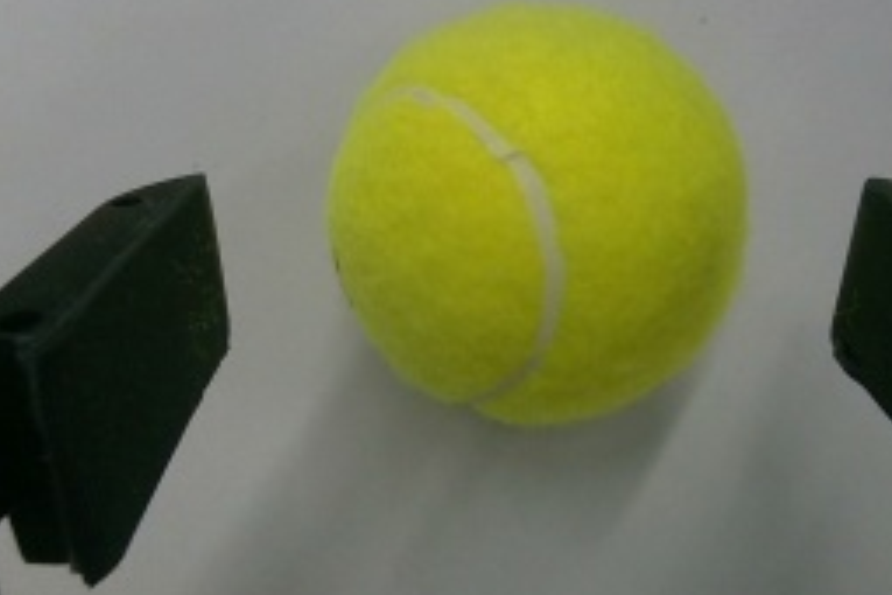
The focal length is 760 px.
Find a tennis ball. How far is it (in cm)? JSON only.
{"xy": [536, 187], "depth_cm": 9.6}
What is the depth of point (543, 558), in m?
0.14
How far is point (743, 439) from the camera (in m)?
0.15
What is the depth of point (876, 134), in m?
0.17
